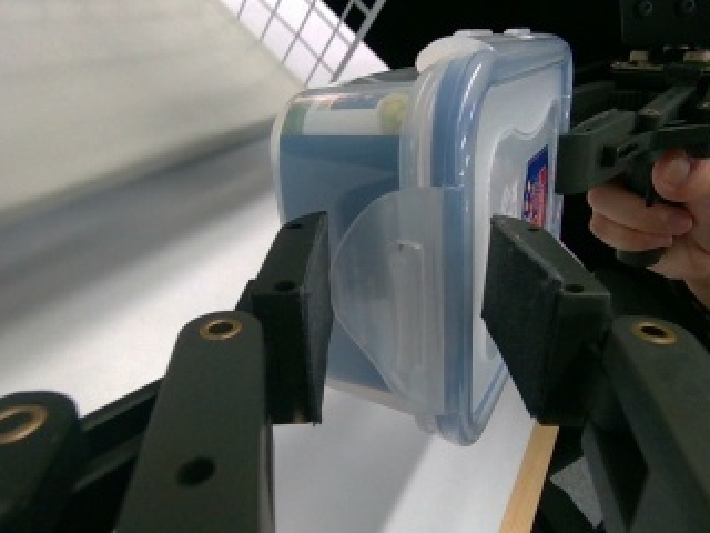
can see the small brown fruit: Nope.
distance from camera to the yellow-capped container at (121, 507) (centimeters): Not in this picture.
